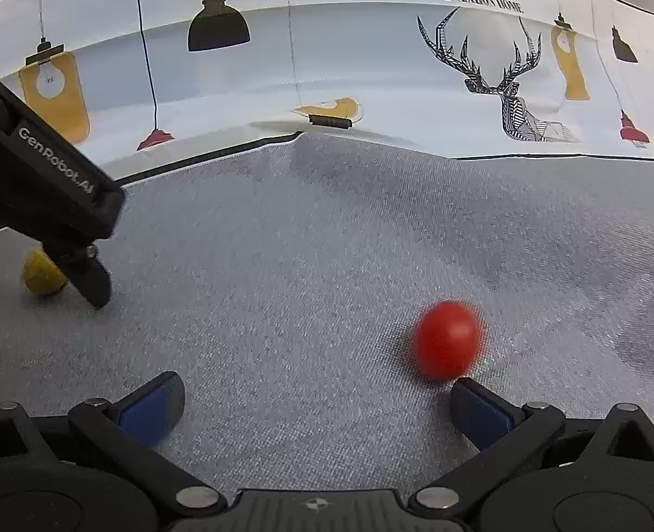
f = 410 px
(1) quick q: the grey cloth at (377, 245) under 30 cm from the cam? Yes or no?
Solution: yes
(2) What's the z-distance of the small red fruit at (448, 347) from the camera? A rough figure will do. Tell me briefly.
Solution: 14 cm.
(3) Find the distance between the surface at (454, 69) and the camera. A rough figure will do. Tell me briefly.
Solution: 39 cm, roughly.
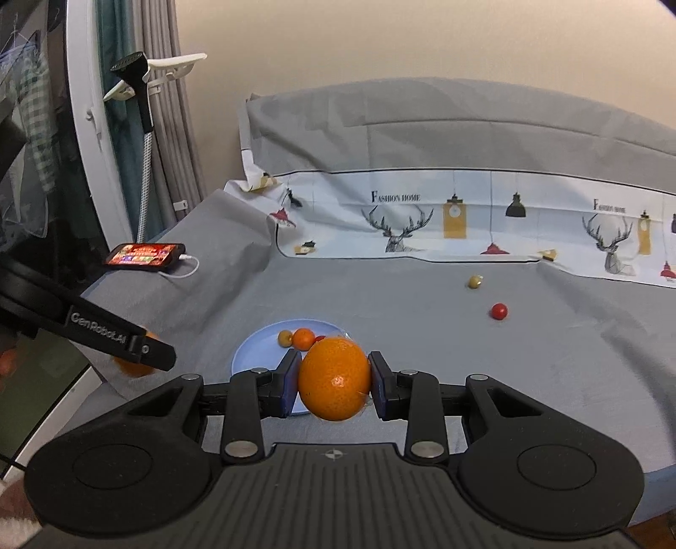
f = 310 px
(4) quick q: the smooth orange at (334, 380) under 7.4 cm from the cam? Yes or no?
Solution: no
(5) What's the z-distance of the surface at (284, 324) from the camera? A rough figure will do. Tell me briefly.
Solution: 54 cm.
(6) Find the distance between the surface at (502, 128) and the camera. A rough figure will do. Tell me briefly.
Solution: 63 cm, roughly.
